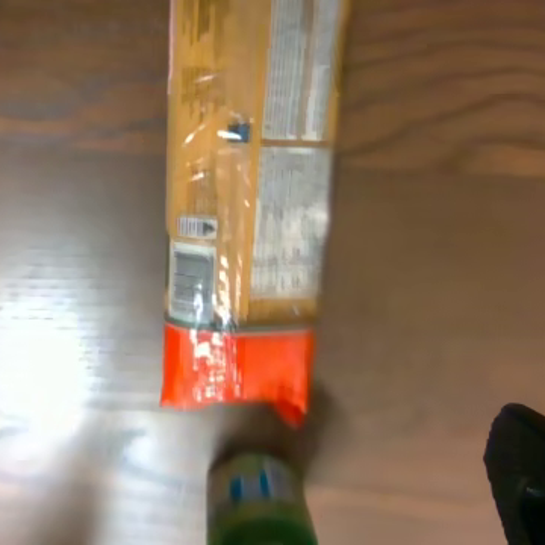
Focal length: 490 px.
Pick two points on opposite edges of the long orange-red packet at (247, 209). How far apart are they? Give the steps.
Physical size: about 8.7 cm
Endpoints: (166, 207), (328, 211)
Apparent size = sqrt((328 - 166)^2 + (211 - 207)^2) = 162 px
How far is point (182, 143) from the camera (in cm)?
24.8
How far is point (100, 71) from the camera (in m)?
0.260
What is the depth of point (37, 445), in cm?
33.2
